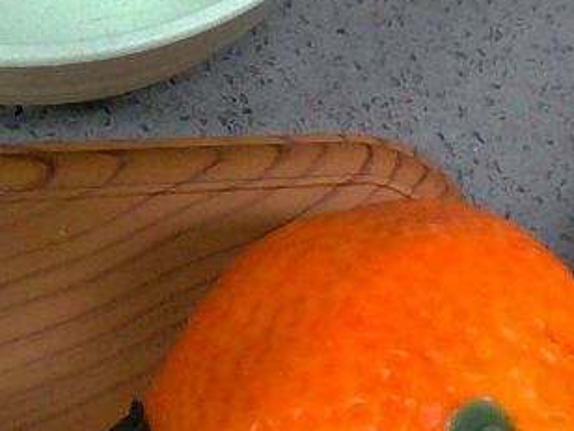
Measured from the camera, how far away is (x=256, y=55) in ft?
0.590

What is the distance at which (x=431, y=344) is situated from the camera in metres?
0.081

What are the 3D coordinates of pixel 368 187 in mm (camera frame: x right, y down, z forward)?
(18, -6, 163)

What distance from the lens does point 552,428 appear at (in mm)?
79

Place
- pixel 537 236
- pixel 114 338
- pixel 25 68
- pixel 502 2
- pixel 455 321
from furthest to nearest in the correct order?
1. pixel 502 2
2. pixel 537 236
3. pixel 114 338
4. pixel 25 68
5. pixel 455 321

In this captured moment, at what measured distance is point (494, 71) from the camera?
0.194 metres

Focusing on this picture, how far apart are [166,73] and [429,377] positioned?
0.257ft

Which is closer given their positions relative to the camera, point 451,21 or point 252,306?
point 252,306

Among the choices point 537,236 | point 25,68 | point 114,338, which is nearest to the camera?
point 25,68

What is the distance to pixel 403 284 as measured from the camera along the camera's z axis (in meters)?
0.086

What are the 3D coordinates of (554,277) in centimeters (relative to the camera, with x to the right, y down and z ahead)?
(3.4, 0.8, 9.3)

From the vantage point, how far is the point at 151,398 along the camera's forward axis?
0.097 m

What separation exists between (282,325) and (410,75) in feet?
0.378

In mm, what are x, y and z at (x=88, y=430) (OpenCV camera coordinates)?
(-37, 40, 135)

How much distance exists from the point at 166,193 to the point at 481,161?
79 mm

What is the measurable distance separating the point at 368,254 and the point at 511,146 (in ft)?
0.360

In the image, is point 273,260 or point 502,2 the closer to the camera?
point 273,260

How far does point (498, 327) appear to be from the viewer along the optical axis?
0.273 ft

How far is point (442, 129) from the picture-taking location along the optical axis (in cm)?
18.5

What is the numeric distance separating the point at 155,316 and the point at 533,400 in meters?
0.083

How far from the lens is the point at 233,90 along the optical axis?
176 millimetres

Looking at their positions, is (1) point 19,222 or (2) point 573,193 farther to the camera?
(2) point 573,193
